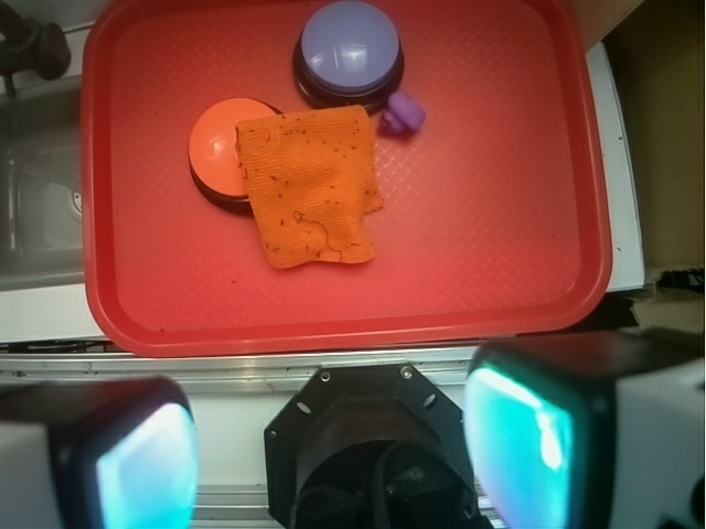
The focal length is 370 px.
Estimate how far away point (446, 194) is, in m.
0.289
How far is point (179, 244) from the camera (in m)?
0.281
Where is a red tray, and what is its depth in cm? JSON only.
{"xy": [495, 252], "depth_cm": 28.8}
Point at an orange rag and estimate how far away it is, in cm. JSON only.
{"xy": [312, 186], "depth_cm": 24.3}
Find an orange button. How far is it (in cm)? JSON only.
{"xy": [217, 142], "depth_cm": 25.1}
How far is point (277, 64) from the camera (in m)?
0.290
